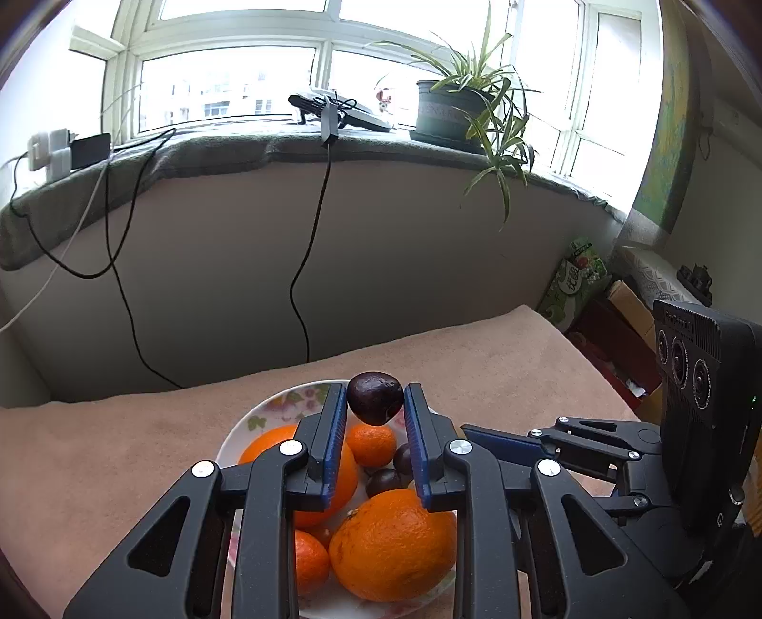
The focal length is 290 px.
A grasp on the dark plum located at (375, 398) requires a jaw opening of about 0.023 m.
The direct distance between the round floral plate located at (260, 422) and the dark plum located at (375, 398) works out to 0.120 m.
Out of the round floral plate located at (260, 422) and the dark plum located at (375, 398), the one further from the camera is the round floral plate.
